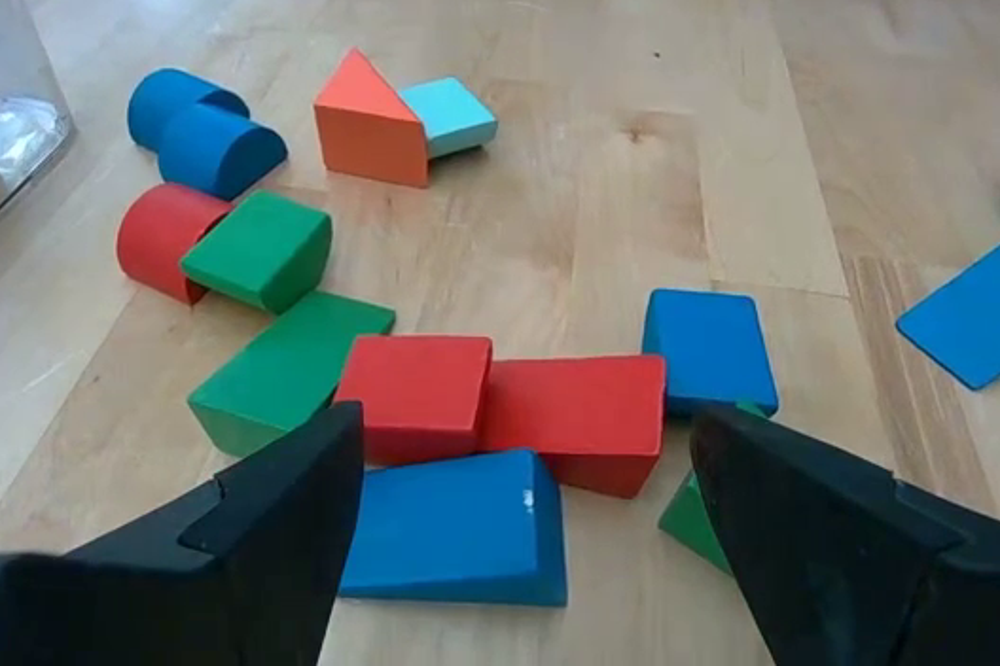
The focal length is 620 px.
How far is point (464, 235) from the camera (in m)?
0.219
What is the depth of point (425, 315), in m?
0.196
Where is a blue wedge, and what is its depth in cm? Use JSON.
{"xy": [447, 526], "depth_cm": 13.6}
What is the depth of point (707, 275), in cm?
21.1
